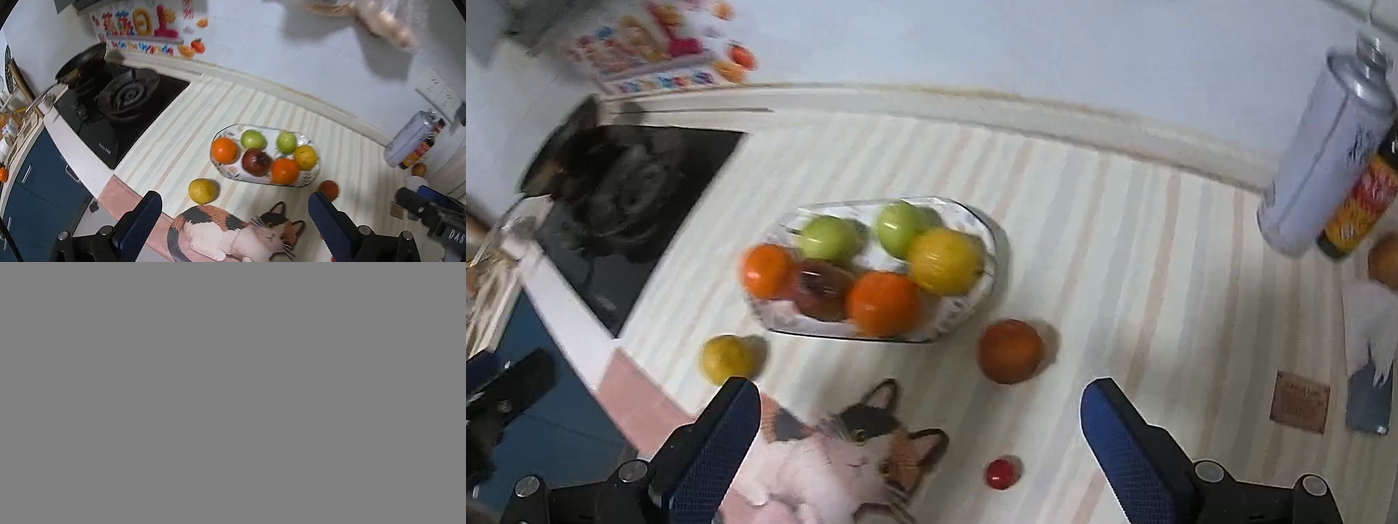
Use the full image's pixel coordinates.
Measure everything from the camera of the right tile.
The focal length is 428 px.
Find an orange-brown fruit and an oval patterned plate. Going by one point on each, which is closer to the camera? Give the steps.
Orange-brown fruit: pixel (1010, 349), depth ≈ 32.6 cm
Oval patterned plate: pixel (976, 291), depth ≈ 38.4 cm
Comparison: 32.6 < 38.4
Closer to the camera: orange-brown fruit
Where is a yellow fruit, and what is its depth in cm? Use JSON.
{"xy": [729, 357], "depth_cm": 39.6}
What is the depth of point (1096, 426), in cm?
10.2
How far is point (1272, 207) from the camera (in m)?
0.32
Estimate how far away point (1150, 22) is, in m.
0.30
